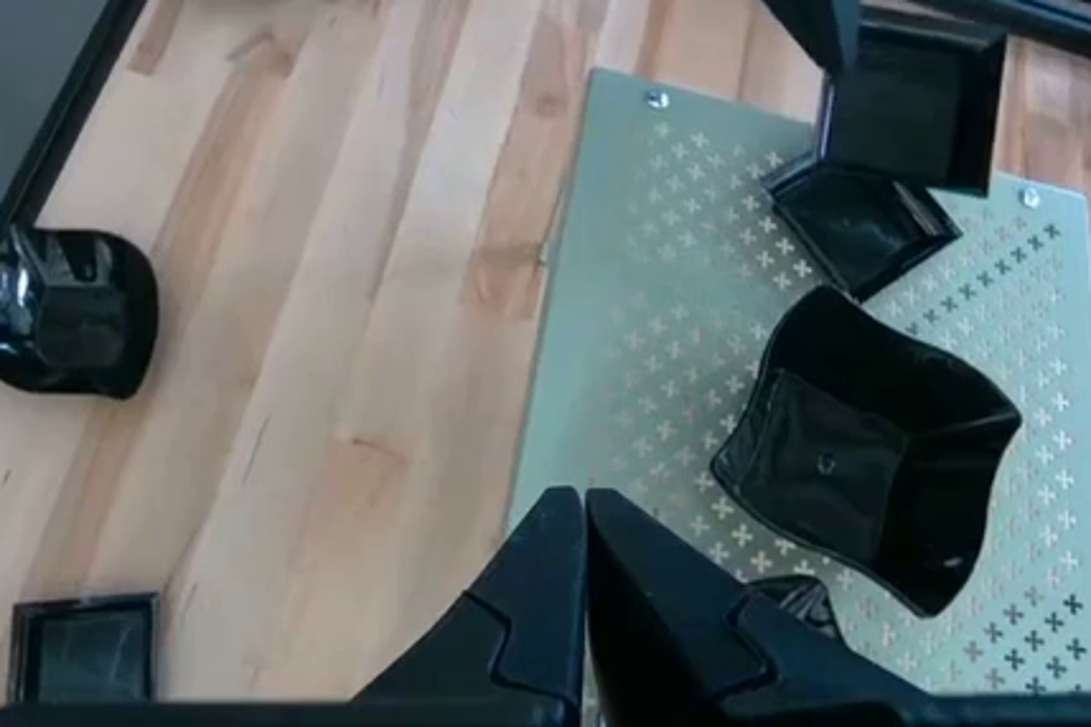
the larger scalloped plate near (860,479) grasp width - 0.08m
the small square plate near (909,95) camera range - 0.29m
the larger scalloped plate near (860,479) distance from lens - 0.30m
